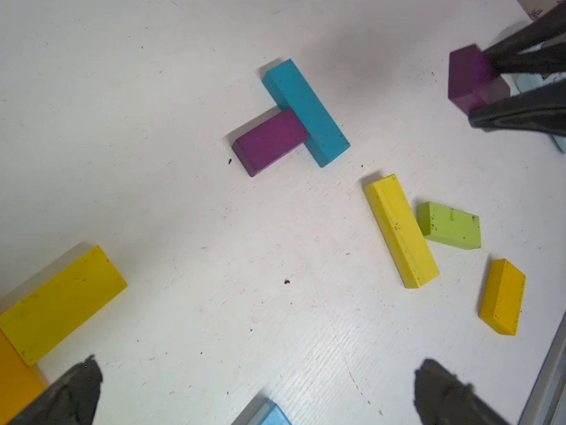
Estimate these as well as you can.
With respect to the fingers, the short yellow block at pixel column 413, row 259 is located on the right.
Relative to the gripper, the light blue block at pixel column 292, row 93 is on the right.
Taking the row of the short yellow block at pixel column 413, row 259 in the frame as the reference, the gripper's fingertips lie below it.
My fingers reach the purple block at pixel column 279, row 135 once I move 18 mm to the right, 10 mm up and 190 mm forward.
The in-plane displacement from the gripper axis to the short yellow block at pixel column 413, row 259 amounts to 132 mm to the right and 81 mm down.
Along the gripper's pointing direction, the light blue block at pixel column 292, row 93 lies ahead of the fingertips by 219 mm.
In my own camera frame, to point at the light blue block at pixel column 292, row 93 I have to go up.
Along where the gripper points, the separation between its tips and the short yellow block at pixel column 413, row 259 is 157 mm.
